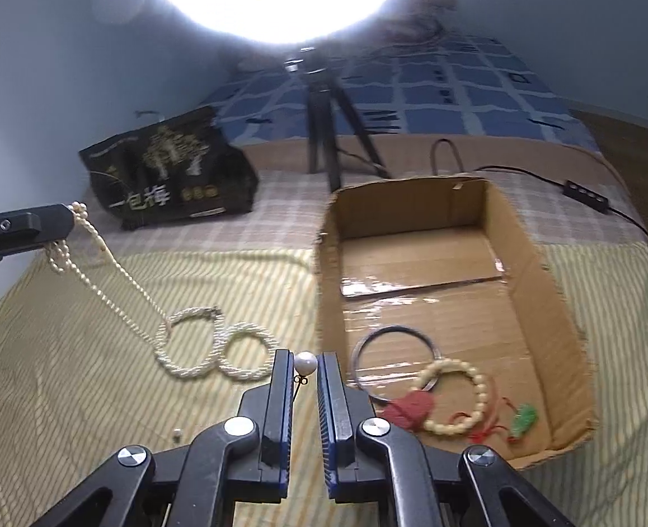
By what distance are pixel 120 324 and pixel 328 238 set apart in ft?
0.83

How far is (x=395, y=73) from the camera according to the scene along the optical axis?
0.80m

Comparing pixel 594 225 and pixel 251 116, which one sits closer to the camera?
pixel 594 225

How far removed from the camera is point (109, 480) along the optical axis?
0.166 ft

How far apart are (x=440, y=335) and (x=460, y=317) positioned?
27 mm

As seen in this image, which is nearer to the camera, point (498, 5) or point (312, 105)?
point (312, 105)

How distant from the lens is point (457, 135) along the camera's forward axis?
0.50 m

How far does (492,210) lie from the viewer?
1.028ft

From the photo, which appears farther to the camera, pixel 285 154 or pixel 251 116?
pixel 251 116

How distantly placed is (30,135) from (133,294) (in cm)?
42.6

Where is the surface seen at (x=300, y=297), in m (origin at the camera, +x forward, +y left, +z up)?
(0.327, 0.023, -0.032)

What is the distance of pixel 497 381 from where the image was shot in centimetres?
23.2

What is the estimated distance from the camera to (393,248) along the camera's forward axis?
13.51 inches

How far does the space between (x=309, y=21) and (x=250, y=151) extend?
30.9 centimetres

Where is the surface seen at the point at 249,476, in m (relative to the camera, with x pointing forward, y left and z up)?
(0.064, 0.015, -0.047)

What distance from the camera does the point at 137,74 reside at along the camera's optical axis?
0.68m

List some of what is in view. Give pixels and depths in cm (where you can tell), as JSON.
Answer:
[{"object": "thin pearl necklace", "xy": [111, 283]}, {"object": "pearl earring", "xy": [305, 362], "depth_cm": 13.0}, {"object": "twisted pearl strand", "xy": [212, 344]}, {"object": "striped sheet", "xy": [73, 383], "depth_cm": 29.0}, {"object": "cardboard box", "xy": [534, 318], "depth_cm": 24.0}]

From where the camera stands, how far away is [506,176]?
409mm
